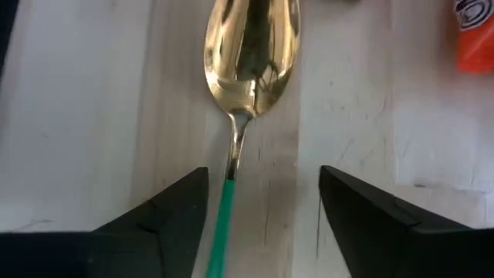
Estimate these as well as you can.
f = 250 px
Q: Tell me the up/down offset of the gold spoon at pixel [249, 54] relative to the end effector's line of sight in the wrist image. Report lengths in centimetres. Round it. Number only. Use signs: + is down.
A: -5
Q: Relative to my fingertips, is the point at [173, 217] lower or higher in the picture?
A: lower
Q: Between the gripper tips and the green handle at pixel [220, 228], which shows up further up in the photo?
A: the gripper tips
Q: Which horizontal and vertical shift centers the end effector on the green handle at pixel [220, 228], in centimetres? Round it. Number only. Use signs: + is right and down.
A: -2, 2
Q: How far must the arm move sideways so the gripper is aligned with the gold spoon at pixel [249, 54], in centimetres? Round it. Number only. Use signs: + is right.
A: -1
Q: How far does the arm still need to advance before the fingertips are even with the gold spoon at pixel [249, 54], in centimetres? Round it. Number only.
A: 2
